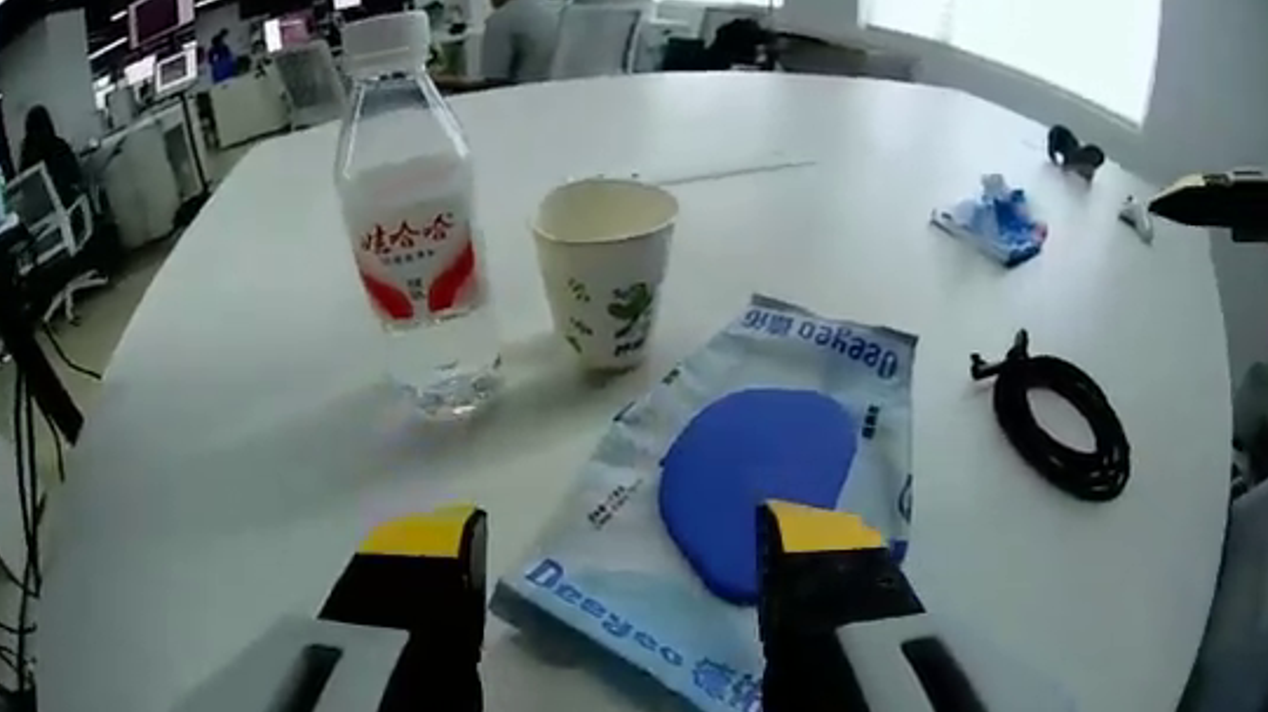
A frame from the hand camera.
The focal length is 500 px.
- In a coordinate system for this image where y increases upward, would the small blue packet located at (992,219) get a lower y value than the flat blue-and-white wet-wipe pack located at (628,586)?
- No
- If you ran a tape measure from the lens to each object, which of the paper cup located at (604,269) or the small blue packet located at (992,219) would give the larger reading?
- The small blue packet
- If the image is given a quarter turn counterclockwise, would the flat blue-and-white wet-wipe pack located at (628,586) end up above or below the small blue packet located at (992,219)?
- Below
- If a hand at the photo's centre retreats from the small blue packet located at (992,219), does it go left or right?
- Left
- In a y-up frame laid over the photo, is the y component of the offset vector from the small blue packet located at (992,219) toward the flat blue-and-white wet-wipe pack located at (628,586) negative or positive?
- Negative
